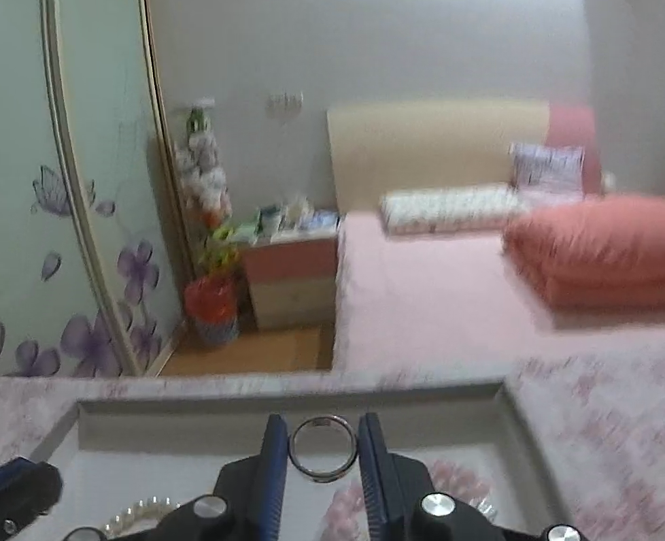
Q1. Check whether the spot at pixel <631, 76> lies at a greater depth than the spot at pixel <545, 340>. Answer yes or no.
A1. yes

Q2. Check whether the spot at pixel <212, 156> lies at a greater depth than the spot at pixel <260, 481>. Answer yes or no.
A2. yes

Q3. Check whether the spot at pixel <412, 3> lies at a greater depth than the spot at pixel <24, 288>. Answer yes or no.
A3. yes

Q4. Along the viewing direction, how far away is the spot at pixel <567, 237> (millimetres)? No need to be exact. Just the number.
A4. 985

